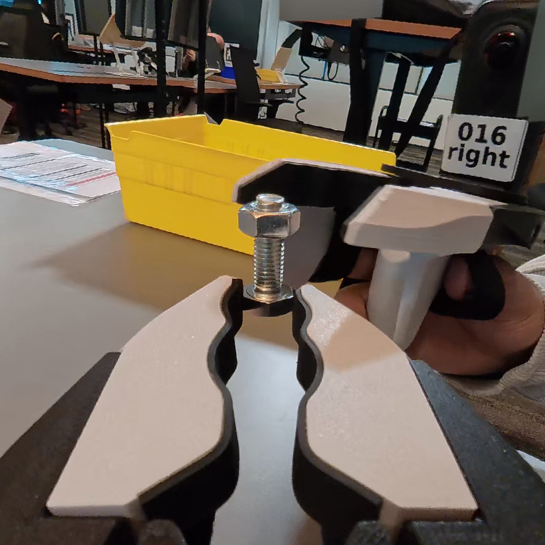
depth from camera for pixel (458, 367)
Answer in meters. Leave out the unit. 0.229
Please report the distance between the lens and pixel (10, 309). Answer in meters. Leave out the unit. 0.302
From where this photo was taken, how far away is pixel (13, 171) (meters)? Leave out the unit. 0.608
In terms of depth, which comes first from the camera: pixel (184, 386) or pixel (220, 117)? pixel (184, 386)
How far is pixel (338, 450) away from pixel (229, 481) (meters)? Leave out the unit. 0.022
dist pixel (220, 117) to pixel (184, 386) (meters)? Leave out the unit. 4.359
